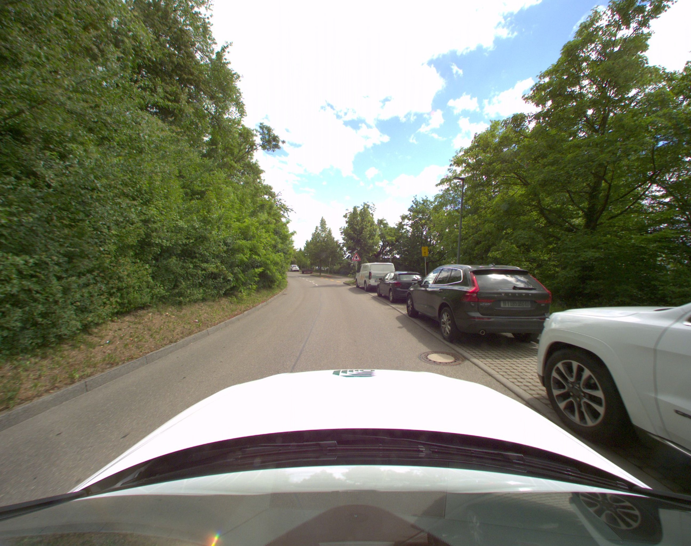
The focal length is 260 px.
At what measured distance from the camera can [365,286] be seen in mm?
17677

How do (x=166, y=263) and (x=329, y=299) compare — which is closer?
(x=166, y=263)

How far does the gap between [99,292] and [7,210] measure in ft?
6.18

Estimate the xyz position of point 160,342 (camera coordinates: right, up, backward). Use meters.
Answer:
(-3.61, -1.34, -4.92)

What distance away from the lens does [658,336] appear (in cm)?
176

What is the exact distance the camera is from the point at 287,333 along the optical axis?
6.48 m

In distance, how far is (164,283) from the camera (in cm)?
652

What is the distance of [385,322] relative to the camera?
7593mm

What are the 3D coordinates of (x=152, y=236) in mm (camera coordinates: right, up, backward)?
(-4551, 785, -5937)

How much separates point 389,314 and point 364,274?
9.21m

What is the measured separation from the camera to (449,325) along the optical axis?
5.43 m

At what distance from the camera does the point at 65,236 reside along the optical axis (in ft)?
13.1

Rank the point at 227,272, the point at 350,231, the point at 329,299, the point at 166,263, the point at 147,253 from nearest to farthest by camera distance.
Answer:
the point at 147,253, the point at 166,263, the point at 227,272, the point at 329,299, the point at 350,231

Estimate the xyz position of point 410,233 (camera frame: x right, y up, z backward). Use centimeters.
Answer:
(1098, 675, -4679)

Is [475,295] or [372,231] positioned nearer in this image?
[475,295]

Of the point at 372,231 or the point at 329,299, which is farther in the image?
the point at 372,231

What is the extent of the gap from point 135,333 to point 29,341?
4.69 feet

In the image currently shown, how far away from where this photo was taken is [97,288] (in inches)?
170

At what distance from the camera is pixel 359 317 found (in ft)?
28.3

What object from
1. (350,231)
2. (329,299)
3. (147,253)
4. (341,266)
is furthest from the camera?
(341,266)

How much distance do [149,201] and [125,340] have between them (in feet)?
11.4

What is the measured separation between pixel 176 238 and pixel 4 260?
12.1 feet

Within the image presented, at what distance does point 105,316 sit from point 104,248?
51.0 inches
